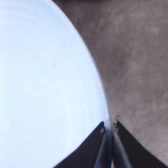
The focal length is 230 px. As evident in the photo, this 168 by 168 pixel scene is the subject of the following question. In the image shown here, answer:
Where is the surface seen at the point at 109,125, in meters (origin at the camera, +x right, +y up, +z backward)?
(0.013, -0.022, -0.122)

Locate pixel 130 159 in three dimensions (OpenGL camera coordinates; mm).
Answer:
(17, -29, -86)

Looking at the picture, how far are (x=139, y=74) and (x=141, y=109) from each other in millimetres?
37

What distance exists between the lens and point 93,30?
0.282 metres

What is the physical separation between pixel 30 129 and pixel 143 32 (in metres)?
0.154

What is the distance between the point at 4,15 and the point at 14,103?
63 millimetres

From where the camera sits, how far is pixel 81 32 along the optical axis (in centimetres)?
29.1

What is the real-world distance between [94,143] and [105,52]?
0.180m

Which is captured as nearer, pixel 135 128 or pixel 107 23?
pixel 135 128

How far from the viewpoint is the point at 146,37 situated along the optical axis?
244 millimetres

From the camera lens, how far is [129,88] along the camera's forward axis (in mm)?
248

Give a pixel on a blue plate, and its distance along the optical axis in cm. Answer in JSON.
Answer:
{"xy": [12, 83], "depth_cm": 17.8}

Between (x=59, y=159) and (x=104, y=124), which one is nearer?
(x=104, y=124)

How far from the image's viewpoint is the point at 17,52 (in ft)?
0.566

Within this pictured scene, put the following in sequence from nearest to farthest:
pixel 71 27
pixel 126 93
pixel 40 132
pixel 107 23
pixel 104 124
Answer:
pixel 104 124 → pixel 71 27 → pixel 40 132 → pixel 126 93 → pixel 107 23

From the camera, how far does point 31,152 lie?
0.572 ft

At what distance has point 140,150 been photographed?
9.4cm

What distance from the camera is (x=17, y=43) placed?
171 millimetres
